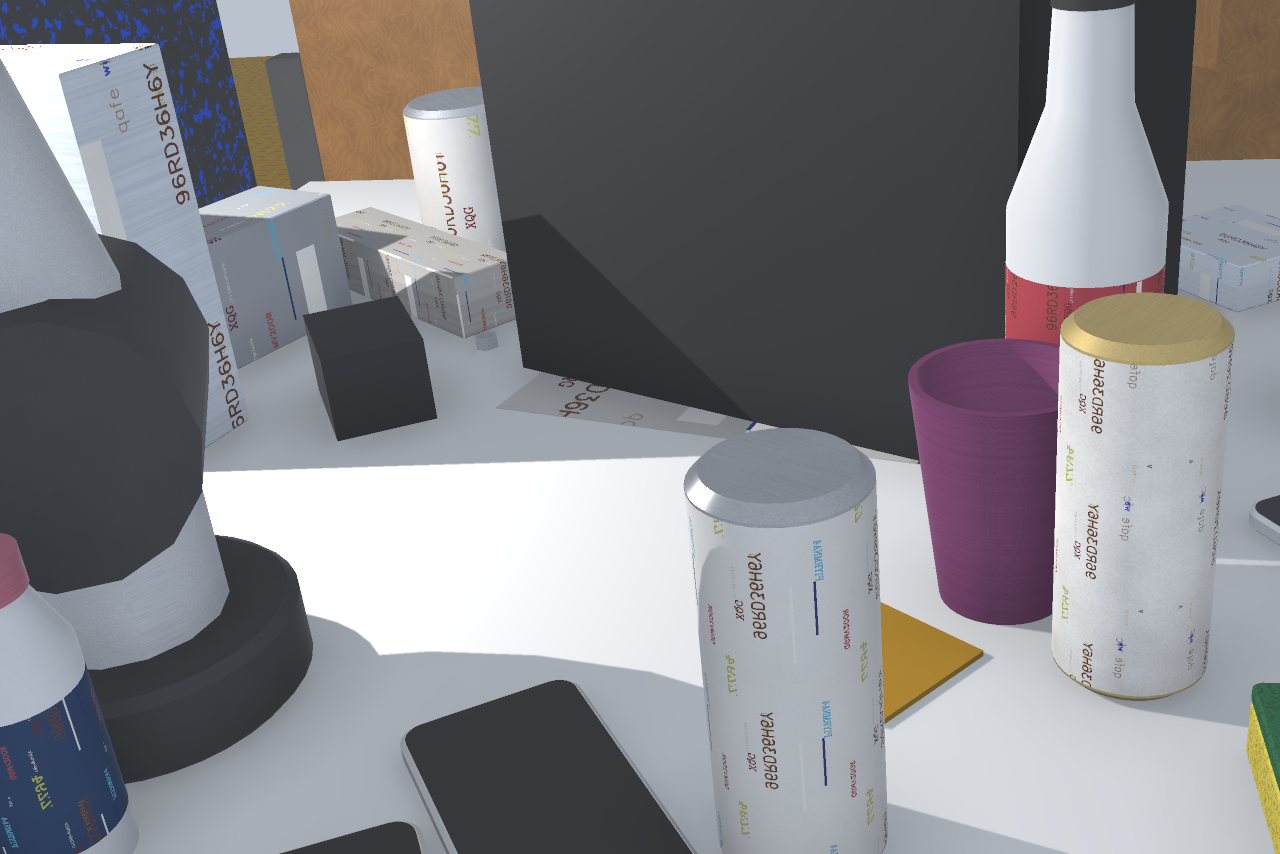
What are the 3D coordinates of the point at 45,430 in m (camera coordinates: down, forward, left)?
(0.001, 0.464, 0.191)

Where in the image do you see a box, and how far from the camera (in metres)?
(1231, 257), 0.794 metres

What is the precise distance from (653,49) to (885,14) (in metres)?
0.125

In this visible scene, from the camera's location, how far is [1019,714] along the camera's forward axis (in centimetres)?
50.0

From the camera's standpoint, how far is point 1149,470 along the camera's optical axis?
0.456 m

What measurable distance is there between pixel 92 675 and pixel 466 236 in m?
0.516

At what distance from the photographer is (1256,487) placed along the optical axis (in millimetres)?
621

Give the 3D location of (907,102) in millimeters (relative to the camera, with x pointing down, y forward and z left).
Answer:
(-136, 602, -112)

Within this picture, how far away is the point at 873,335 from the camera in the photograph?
0.661 metres

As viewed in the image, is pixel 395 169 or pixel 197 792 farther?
pixel 395 169

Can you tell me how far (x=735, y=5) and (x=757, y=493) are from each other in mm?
325

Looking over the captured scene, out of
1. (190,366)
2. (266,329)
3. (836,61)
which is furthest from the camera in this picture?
(266,329)

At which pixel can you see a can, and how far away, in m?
[790,641], 0.390 m

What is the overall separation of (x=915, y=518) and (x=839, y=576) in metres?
0.251

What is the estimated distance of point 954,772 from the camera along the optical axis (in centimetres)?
47.6

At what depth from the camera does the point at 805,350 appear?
690 mm

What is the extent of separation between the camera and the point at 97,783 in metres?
0.461

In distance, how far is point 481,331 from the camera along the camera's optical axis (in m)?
0.880

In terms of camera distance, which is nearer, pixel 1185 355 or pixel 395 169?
pixel 1185 355
